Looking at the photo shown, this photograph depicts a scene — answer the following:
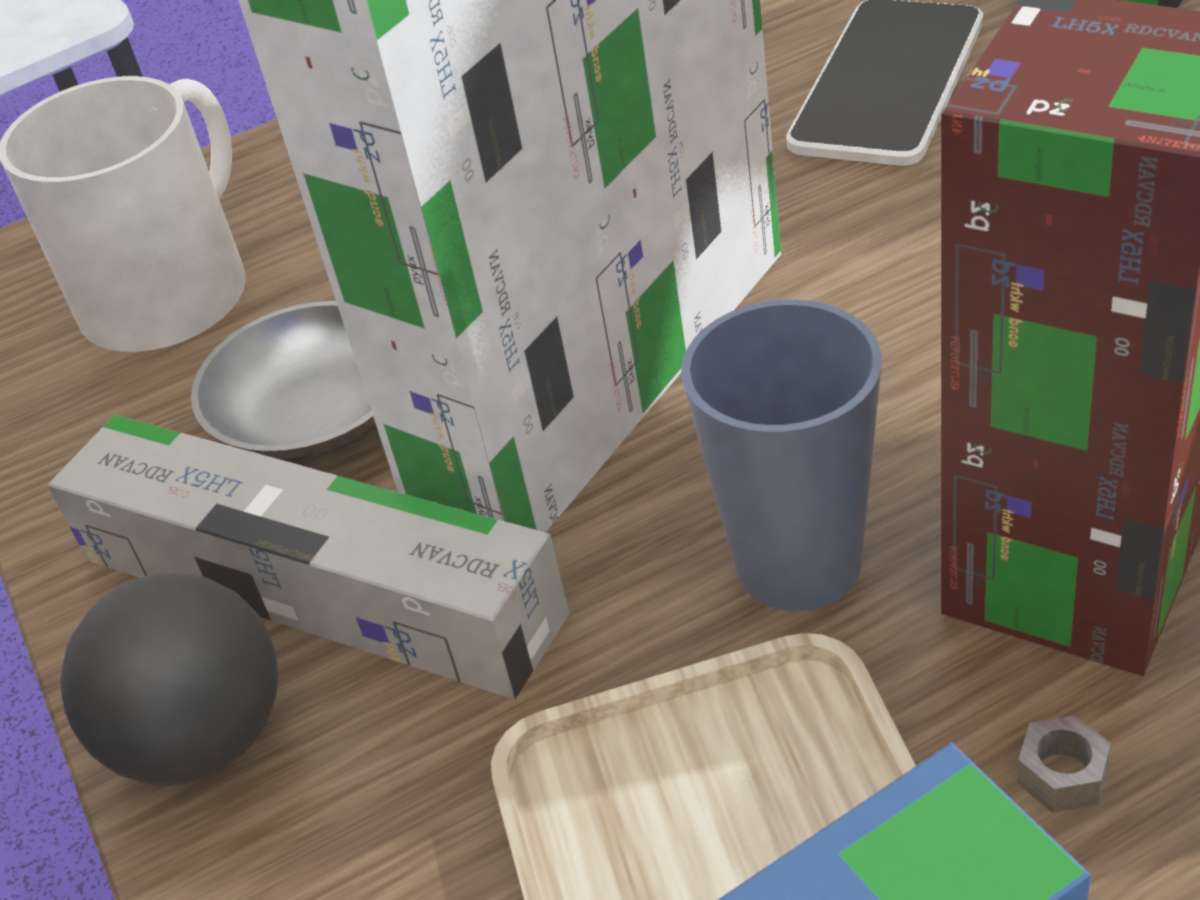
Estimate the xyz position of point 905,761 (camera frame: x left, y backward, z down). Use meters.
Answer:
(-0.099, -0.528, 0.100)

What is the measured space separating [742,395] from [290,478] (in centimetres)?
17.4

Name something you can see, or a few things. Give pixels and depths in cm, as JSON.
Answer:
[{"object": "bowl", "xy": [284, 385], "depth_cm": 72.4}, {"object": "cup", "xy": [795, 469], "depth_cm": 53.3}]

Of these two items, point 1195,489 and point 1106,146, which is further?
point 1195,489

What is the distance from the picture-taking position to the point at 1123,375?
470mm

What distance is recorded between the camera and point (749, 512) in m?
0.56

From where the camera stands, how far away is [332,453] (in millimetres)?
693

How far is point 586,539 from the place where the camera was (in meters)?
0.64

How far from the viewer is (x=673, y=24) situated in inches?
23.94

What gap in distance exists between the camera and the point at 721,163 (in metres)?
0.67

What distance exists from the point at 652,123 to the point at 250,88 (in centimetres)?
210.4

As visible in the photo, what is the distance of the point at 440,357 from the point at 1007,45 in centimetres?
21.5

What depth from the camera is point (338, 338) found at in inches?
28.84

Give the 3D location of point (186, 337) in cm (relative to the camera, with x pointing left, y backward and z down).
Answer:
(19.3, -76.4, -5.2)

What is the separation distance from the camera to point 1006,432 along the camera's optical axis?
1.665 feet

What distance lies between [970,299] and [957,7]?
0.44 metres

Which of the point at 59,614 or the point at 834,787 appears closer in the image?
the point at 834,787

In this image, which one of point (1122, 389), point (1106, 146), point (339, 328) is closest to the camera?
point (1106, 146)
